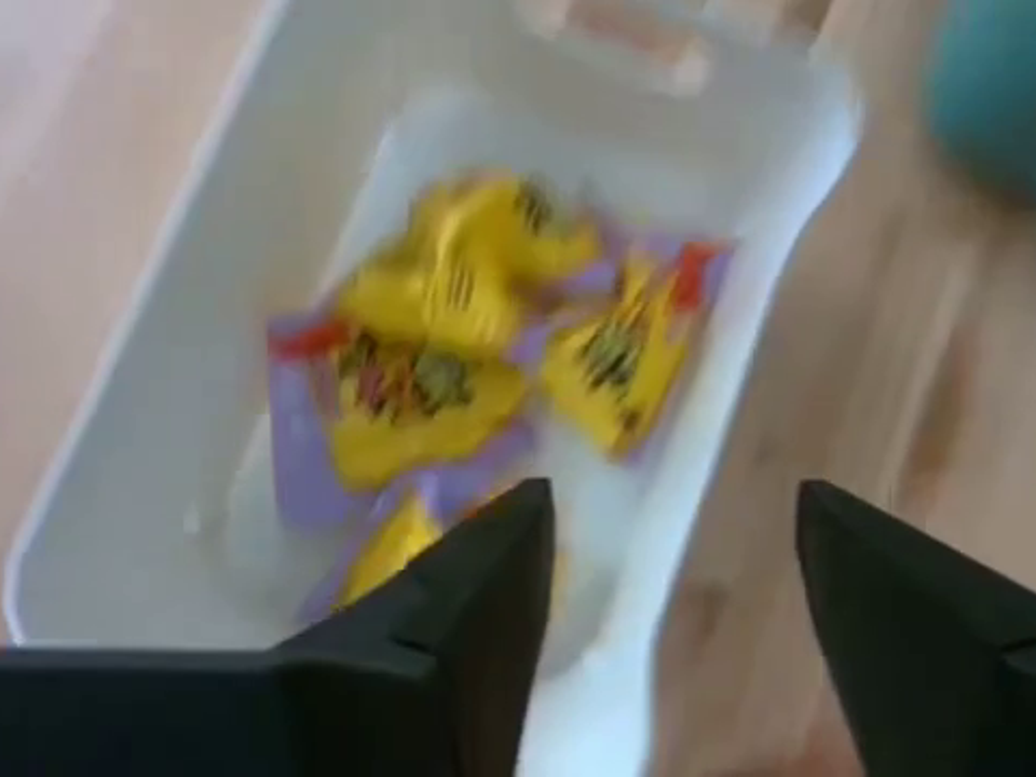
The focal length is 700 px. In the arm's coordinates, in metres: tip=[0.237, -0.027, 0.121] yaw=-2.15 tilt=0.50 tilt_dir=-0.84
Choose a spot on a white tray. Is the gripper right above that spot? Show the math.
White tray: pixel (141, 467)
Going straight down, the gripper lands at: (600, 502)
Offset right in the image ≈ -0.114 m
Offset up in the image ≈ 0.009 m
Image right, in the arm's axes = (cos(yaw), sin(yaw)) = (cos(-2.15), sin(-2.15)) = (-0.547, -0.837)
Image up, in the arm's axes = (-sin(yaw), cos(yaw)) = (0.837, -0.547)
Move = offset right × image right + offset up × image up = -0.114 × (-0.547, -0.837) + 0.009 × (0.837, -0.547) = (0.070, 0.090) m
Target = tip + move = (0.237, -0.027) + (0.070, 0.090) = (0.307, 0.063) m
Length of the move = √(0.070² + 0.090²) = 0.114 m
Lined up (within 0.02 m)? 0.114 ≥ 0.02, so no
